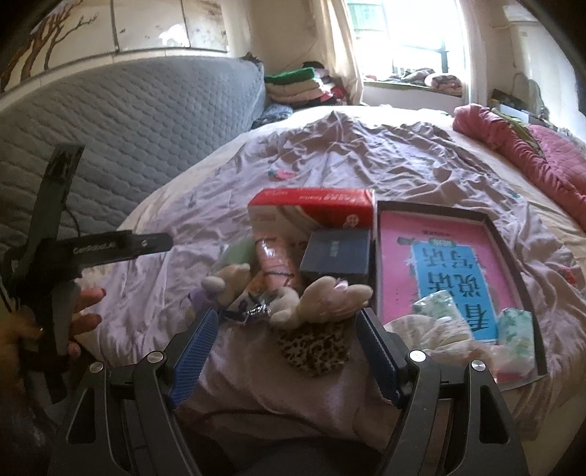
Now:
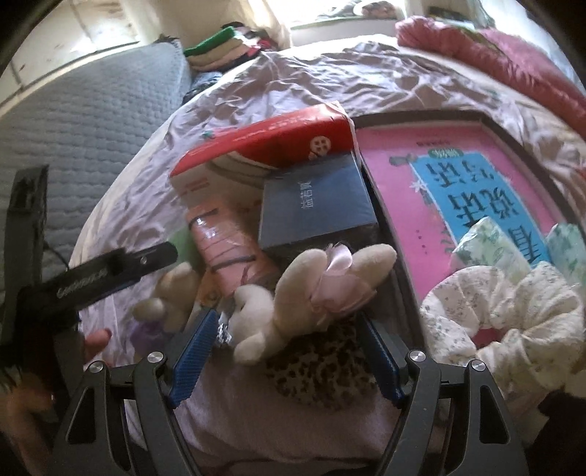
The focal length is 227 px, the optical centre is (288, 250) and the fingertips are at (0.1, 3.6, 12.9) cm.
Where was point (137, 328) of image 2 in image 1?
[200, 292]
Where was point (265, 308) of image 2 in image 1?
[295, 299]
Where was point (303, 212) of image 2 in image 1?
[329, 257]
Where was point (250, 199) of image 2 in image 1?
[298, 239]
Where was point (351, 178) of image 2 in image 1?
[363, 247]
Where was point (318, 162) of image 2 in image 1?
[347, 230]
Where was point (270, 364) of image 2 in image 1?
[284, 336]
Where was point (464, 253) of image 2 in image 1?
[417, 307]
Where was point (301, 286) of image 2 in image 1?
[317, 292]
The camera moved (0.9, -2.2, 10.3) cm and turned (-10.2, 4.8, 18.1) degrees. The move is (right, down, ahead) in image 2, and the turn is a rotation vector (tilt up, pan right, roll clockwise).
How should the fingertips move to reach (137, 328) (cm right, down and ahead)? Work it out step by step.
Same point in image 1: (200, 292)
Lens distortion: too large to triangulate
Depth ≈ 14.0 cm
Right of the camera ≈ -11.8 cm
Down from the camera ≈ 6.1 cm
From the fingertips = (right, down, depth) - fingertips = (-11.8, 6.1, 14.0) - (0.1, 3.6, 12.9) = (-11.9, 2.5, 1.1) cm
Would the fingertips close on that exact spot? no
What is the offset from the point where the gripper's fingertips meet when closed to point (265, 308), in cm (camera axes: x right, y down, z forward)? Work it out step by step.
Same point in image 1: (295, 299)
Lens distortion: small
With the camera's turn undone = (295, 299) rotated by (10.2, -4.8, -18.1) degrees = (285, 257)
Parallax in y = 257 - 308 = -51 px
Pixels from centre = 257 - 250 = 7 px
Depth = (focal length · move down - pixels from centre · move ahead) / parallax = (227 · (-2.2) - 7 · 10.3) / (-51) = (-499.4 - 72.1) / (-51) = -571.5 / (-51) = 11.2 cm
Right of the camera = (x - centre x) · depth / focal length = (265 - 288) · 11.2 / 227 = -1.1 cm
Down from the camera = (y - centre y) · depth / focal length = (308 - 250) · 11.2 / 227 = 2.9 cm
From the fingertips = (right, down, depth) - fingertips = (-1.1, 2.9, 11.2) - (0.1, 3.6, 12.9) = (-1.2, -0.7, -1.7) cm
Would the fingertips close on that exact spot? maybe
